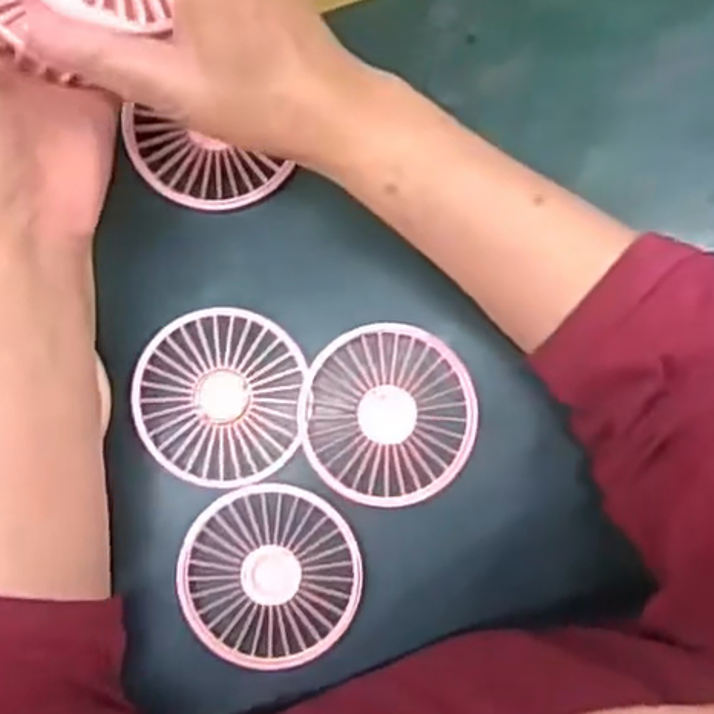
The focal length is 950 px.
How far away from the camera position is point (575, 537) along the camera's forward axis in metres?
0.479

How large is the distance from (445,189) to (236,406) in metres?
0.154

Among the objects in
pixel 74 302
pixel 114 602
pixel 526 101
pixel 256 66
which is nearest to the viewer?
pixel 256 66

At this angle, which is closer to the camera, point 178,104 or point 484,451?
point 178,104

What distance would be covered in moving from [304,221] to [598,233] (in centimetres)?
15.6

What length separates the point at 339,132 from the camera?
380 mm

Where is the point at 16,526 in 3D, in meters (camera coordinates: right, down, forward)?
(-0.141, 0.071, 0.395)

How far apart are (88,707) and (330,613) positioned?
0.397ft

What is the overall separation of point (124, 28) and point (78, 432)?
164 mm

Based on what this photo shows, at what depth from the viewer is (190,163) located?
484 millimetres

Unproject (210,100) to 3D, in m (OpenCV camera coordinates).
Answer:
(-0.054, -0.095, 0.361)

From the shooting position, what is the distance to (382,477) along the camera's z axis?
0.474 m

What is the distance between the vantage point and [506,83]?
0.492m

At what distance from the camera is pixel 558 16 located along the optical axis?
0.493 metres

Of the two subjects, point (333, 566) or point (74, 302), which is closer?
point (74, 302)

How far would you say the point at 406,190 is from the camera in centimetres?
39.5

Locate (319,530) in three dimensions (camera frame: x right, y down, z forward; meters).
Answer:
(-0.019, 0.087, 0.471)

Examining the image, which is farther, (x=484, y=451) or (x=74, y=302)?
(x=484, y=451)

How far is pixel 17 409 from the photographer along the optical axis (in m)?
0.387

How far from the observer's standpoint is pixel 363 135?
15.09 inches

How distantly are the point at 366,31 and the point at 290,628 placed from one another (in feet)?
0.992

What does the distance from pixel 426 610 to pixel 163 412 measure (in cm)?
16.7

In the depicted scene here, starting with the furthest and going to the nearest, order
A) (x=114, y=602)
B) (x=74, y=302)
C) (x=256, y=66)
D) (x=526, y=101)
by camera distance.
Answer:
(x=526, y=101) → (x=114, y=602) → (x=74, y=302) → (x=256, y=66)
